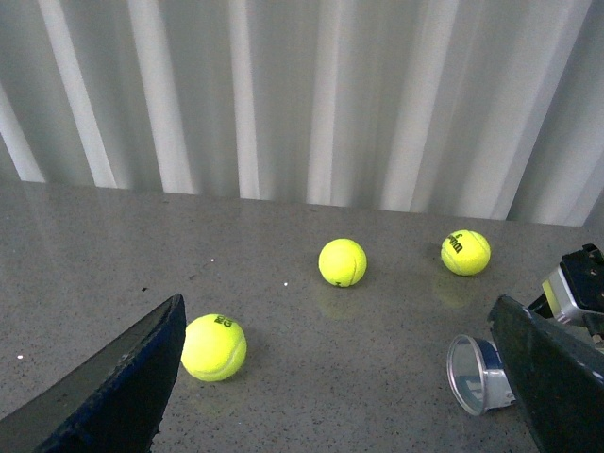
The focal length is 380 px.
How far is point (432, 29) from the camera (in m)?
0.562
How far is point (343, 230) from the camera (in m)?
0.667
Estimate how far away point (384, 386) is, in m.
0.398
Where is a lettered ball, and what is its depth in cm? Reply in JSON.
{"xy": [466, 249], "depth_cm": 53.7}
